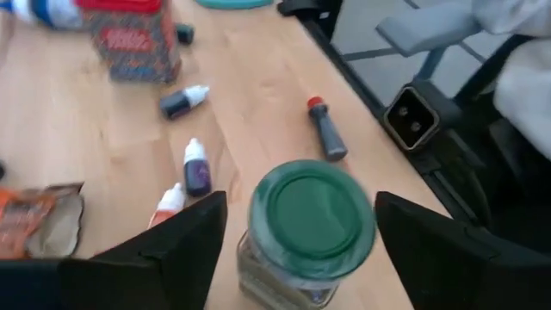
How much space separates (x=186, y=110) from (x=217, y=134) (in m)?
0.04

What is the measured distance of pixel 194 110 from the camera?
0.26m

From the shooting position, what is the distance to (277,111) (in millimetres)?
271

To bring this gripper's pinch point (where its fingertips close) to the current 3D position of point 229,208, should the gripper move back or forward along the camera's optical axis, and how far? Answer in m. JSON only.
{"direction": "forward", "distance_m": 0.098}

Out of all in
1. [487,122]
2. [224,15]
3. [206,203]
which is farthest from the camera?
[487,122]

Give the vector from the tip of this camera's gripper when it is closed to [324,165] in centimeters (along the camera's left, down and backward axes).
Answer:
(-0.8, -1.6, 0.2)

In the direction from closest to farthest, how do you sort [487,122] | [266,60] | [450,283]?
[450,283] → [266,60] → [487,122]

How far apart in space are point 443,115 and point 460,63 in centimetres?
203.6

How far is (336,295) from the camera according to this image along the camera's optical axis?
180 mm

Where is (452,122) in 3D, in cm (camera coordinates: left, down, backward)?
(-13.5, -2.7, -21.4)

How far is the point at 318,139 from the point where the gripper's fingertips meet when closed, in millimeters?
153

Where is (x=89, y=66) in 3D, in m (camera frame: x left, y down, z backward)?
(0.192, -0.093, -0.282)

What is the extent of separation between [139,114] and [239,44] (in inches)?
5.78

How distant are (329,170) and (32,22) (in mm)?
392

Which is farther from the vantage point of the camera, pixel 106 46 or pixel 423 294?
pixel 106 46

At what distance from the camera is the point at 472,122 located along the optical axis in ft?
1.89

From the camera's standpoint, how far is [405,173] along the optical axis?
0.24 meters

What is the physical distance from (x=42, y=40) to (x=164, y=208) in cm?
26.6

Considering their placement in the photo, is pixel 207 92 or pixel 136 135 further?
pixel 207 92

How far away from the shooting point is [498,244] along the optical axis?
64 mm

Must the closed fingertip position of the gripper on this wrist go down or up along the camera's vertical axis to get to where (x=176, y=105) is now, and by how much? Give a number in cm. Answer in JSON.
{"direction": "up", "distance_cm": 6.5}

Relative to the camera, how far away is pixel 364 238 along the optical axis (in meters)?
0.09

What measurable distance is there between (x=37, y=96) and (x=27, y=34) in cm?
10.8

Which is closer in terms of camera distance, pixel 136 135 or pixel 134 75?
pixel 136 135

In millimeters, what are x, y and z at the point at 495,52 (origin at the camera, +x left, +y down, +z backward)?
(-479, -230, -606)

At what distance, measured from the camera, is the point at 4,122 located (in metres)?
0.23

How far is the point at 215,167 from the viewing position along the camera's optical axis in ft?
0.74
